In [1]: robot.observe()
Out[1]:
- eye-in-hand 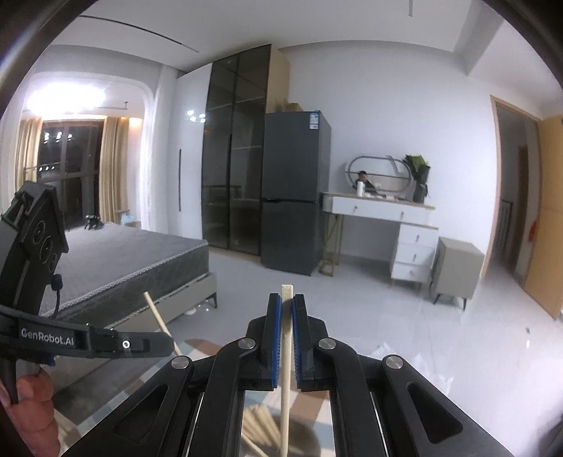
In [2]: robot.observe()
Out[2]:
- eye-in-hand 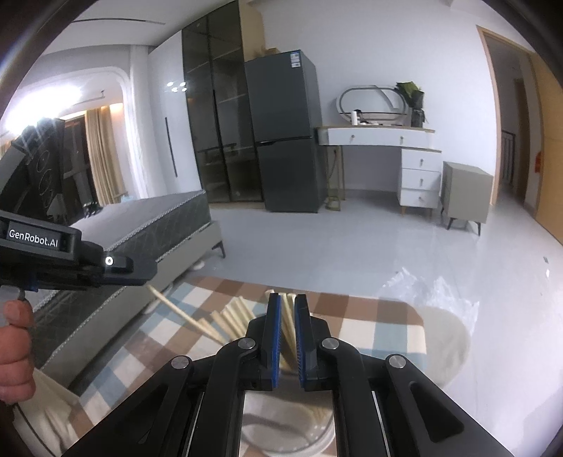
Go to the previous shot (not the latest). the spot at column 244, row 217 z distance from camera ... 2.1m
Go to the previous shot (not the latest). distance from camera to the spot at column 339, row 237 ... 2.1m
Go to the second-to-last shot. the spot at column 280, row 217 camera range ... 1.8m
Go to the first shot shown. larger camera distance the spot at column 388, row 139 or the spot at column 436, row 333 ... the spot at column 388, row 139
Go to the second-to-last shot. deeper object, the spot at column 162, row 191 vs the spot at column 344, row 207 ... the spot at column 162, row 191
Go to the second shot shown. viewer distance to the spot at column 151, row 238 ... 0.8m
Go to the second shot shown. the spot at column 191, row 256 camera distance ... 1.1m
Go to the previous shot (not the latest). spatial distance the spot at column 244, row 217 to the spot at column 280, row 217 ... 0.5m
